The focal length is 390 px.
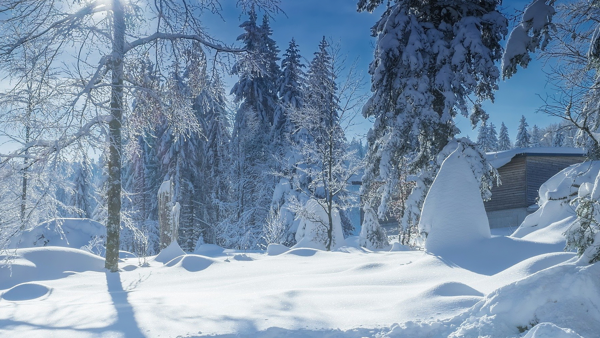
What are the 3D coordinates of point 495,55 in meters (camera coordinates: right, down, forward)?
(6.10, -3.54, 11.93)

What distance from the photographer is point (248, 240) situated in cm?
2378

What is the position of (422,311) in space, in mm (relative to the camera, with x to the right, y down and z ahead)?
(1349, 1574, 4255)

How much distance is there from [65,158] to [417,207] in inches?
414

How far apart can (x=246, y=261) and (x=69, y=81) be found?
239 inches

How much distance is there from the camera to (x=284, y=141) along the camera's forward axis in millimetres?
24613

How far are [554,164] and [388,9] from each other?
56.0 feet

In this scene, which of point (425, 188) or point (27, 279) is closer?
point (27, 279)

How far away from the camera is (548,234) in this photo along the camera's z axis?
7.73 m

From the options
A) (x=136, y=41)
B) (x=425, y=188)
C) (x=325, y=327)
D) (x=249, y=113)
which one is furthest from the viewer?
(x=249, y=113)

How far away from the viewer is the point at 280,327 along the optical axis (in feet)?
12.7

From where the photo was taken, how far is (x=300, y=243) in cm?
1572

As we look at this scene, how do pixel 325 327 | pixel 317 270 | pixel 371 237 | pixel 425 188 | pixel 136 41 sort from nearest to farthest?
pixel 325 327 < pixel 317 270 < pixel 136 41 < pixel 425 188 < pixel 371 237

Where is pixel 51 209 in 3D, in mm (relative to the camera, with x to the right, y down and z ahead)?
(-5489, 886, 8609)

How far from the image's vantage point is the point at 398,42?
11.6m

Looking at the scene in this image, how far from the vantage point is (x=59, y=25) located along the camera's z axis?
337 inches

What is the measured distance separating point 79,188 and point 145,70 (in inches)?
1052

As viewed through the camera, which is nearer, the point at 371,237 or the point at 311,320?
the point at 311,320

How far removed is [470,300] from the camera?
4.45m

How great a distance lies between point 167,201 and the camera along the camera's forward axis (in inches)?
538

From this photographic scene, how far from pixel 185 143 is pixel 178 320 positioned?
23.7 meters

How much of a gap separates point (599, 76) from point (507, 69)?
7.50 ft

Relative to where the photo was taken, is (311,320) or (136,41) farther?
(136,41)
